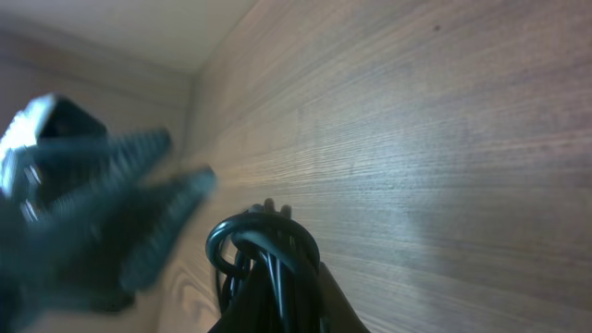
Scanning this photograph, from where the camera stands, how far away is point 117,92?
33.04 inches

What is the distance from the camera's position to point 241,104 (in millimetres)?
584

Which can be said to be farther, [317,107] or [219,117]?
[219,117]

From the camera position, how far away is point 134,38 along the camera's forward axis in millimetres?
776

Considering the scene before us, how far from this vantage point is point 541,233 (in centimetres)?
17.4

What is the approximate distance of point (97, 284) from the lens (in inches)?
6.01

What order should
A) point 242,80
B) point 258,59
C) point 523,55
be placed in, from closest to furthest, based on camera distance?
point 523,55, point 258,59, point 242,80

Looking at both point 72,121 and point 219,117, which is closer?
point 72,121

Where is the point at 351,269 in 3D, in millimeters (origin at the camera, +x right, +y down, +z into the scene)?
(56, 100, 289)

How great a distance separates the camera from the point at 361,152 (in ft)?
1.00

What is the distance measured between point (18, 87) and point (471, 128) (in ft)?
3.19

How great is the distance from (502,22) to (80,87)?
0.93 metres

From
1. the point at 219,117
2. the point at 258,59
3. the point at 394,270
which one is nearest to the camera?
the point at 394,270

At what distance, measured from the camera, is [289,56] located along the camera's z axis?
45.8 cm

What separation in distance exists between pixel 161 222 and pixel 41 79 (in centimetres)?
85.3

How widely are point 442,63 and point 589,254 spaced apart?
16.1cm

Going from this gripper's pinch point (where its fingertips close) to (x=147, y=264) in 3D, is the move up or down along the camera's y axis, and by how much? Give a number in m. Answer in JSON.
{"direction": "down", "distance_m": 0.019}

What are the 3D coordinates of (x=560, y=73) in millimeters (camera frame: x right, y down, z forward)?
(161, -56, 179)

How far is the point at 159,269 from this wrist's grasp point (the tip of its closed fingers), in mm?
111

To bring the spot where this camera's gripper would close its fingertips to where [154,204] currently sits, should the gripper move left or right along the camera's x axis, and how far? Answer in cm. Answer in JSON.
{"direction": "left", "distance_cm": 7.9}

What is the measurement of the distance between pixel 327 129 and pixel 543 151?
20.9 cm

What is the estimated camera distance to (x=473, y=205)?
0.679ft

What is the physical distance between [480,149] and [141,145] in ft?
0.70

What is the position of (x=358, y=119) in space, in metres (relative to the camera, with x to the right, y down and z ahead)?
(0.068, -0.048, 0.314)

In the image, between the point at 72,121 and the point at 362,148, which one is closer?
the point at 72,121

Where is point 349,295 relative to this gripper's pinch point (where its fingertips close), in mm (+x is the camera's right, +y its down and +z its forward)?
(54, 89, 190)

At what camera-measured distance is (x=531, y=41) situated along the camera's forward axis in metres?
0.19
